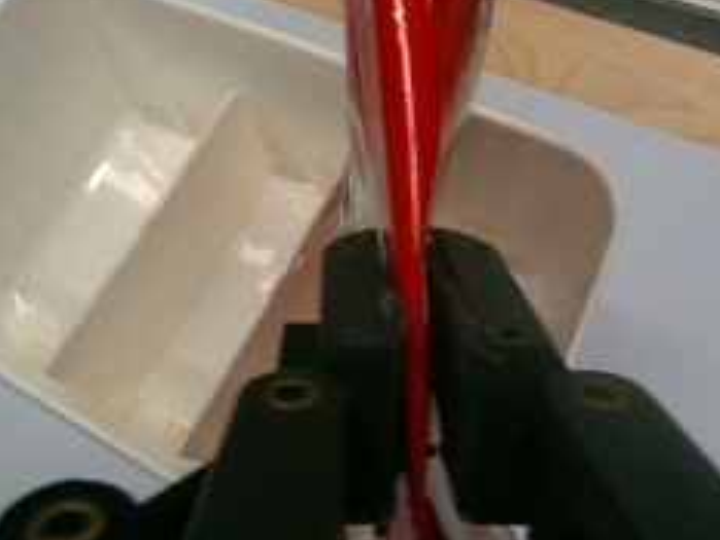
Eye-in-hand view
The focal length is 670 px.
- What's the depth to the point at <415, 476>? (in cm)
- 8.7 cm
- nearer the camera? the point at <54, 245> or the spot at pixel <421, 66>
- the spot at pixel <421, 66>
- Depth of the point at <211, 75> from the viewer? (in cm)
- 27.0 cm
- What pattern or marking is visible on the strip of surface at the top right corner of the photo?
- Wood grain
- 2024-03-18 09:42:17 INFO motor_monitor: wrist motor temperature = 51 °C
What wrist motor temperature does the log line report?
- The log line reports a wrist motor temperature of 51 °C.
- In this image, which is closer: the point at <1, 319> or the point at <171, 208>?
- the point at <171, 208>
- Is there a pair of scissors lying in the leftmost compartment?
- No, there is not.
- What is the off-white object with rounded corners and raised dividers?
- A compartmented tray
